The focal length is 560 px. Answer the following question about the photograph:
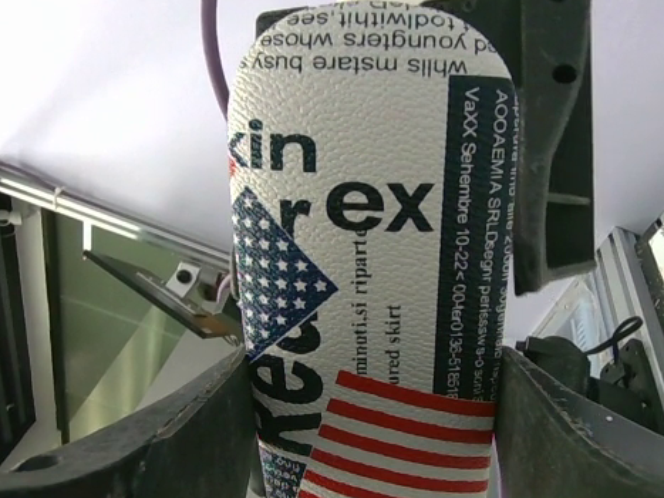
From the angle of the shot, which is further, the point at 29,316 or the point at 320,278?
the point at 29,316

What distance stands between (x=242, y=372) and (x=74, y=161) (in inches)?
34.14

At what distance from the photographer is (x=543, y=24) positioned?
0.584 feet

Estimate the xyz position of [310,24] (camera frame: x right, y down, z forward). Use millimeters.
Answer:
(-4, -42, 108)

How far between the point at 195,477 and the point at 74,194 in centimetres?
92.7

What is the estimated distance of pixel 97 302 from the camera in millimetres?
3365

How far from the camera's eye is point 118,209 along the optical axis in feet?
3.044

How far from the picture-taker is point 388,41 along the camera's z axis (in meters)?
0.107

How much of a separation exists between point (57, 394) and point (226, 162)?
375.0 cm

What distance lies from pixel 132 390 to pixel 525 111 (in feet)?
13.200

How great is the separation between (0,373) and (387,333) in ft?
13.034

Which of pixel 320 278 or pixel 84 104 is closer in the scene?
pixel 320 278

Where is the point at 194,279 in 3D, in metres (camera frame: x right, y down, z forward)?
(-0.227, 0.052, 0.942)

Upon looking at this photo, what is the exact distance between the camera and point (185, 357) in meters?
3.415

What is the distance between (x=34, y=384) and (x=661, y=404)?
4110mm

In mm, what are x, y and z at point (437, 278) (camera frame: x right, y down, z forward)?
(23, 6, 118)

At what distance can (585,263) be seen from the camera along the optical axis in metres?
0.182

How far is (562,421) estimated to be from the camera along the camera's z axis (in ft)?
0.283

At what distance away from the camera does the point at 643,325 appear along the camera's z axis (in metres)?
0.584

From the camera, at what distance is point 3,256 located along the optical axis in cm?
307.5

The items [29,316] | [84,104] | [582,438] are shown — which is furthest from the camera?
[29,316]

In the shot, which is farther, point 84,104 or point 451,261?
point 84,104

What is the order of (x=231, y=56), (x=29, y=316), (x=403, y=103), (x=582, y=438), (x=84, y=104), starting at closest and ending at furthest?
(x=582, y=438)
(x=403, y=103)
(x=231, y=56)
(x=84, y=104)
(x=29, y=316)
